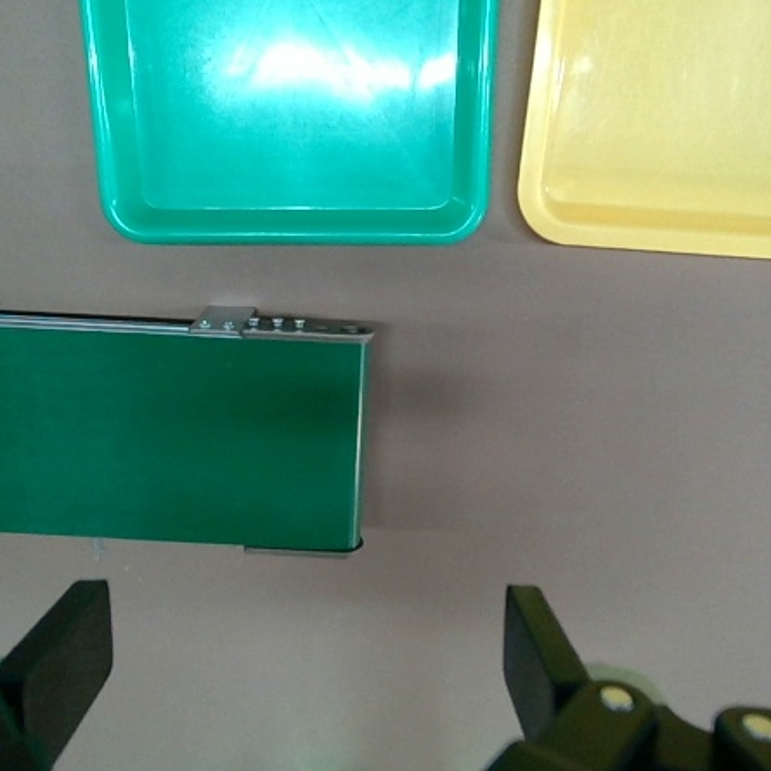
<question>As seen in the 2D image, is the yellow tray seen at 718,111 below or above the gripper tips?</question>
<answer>above</answer>
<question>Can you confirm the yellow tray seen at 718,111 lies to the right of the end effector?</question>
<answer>yes</answer>
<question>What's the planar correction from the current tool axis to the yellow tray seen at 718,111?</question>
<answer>24.7 cm right; 18.7 cm up</answer>
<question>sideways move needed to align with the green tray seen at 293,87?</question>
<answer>2.8 cm left</answer>
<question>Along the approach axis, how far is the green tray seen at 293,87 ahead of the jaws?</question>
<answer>29.6 cm</answer>
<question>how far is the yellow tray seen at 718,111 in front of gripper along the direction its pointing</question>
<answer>28.9 cm</answer>
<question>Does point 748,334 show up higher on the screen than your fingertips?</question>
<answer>yes</answer>
